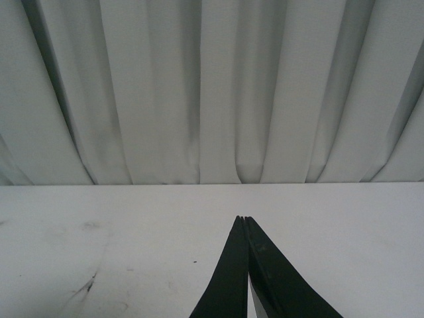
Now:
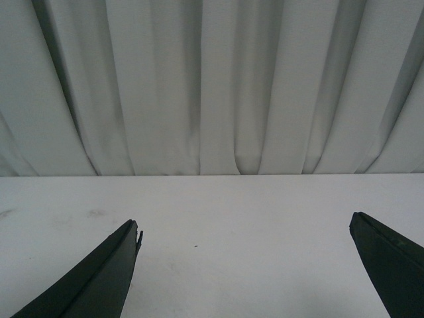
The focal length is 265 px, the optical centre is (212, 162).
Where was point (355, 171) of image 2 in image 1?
[360, 180]
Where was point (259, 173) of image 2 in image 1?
[261, 182]
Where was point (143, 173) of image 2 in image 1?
[141, 182]
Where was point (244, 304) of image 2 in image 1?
out of view
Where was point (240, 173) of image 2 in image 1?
[242, 182]
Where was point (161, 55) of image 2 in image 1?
[159, 61]
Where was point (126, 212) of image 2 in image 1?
[122, 224]
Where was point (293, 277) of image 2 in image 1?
hidden
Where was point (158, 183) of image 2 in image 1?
[156, 193]
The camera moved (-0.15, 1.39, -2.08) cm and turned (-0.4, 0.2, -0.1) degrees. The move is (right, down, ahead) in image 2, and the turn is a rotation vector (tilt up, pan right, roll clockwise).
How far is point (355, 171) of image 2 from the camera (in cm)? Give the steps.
In image 1: (360, 180)
Lens distortion: small
Corrected for the turn = (360, 180) rotated by (0.4, -0.2, 0.1) degrees = (359, 178)
Disparity in y = 178 - 171 = 7 px, too small to triangulate
Depth by eye ≈ 59.7 cm
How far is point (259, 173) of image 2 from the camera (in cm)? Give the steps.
In image 1: (261, 182)
Lens distortion: small
Corrected for the turn = (261, 182) rotated by (0.4, -0.2, 0.1) degrees = (260, 180)
Disparity in y = 180 - 173 = 7 px, too small to triangulate
Depth by eye ≈ 59.1 cm
